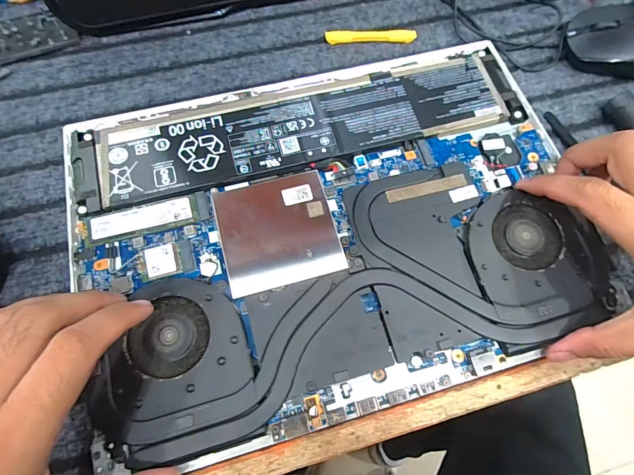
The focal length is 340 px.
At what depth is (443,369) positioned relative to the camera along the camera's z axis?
0.21 meters

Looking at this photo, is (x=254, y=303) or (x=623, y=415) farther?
(x=623, y=415)

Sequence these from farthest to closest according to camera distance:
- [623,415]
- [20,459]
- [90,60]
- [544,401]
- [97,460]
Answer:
[623,415] → [544,401] → [90,60] → [97,460] → [20,459]

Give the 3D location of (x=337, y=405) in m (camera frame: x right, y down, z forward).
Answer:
(0.012, 0.102, 0.204)

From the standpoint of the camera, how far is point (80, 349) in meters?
0.15

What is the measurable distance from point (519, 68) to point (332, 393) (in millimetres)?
320

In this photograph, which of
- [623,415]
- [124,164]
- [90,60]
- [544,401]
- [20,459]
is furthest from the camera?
[623,415]

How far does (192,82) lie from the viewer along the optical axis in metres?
0.30

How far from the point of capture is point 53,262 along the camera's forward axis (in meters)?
0.24

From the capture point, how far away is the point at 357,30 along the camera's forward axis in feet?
1.06

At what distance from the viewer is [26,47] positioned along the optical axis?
300mm

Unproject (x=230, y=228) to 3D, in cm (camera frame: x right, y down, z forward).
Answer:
(-5.9, -0.6, 23.4)

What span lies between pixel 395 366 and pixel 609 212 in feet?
0.50

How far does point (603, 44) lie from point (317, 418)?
0.38m

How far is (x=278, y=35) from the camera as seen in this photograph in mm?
316

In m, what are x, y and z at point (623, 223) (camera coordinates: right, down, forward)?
(0.173, -0.008, 0.193)

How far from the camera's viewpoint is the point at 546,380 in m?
0.24

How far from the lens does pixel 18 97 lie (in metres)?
0.29

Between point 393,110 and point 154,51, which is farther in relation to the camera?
point 154,51

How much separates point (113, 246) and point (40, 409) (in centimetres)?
12.0

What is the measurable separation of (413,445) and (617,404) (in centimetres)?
61.9

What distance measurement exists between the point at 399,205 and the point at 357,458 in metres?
0.89
